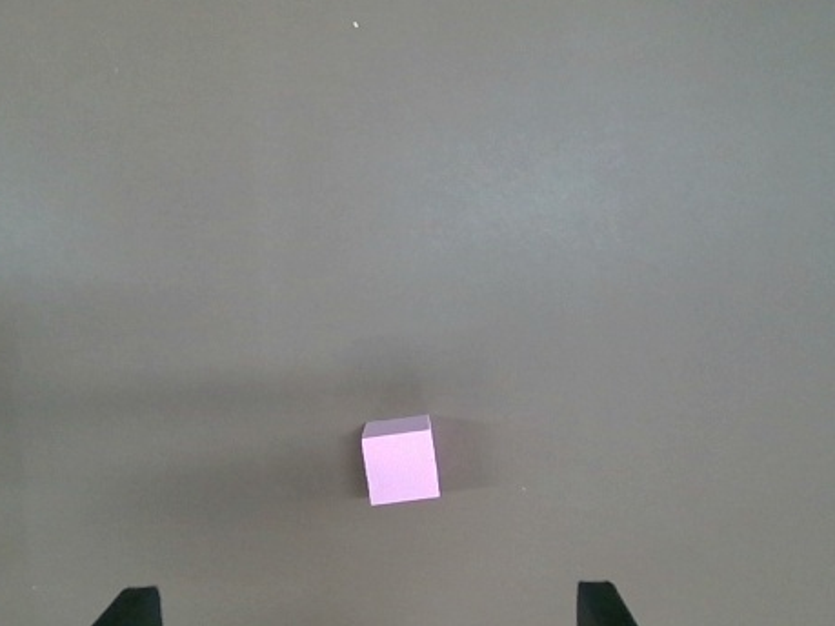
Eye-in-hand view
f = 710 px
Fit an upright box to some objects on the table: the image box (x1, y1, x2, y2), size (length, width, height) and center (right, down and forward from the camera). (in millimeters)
1. pink cube: [362, 415, 440, 506], [65, 60, 56], [-13, 128, 629] mm

